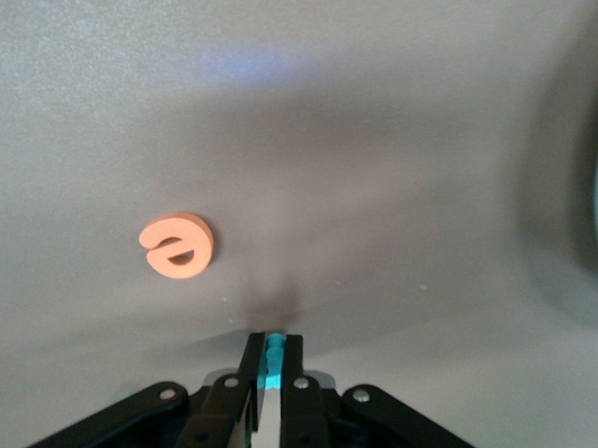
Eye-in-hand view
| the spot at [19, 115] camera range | 122 millimeters |
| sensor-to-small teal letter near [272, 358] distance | 156 millimeters |
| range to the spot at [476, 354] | 185 millimeters |
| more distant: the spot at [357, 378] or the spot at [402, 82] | The spot at [357, 378] |
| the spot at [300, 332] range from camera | 168 millimeters |
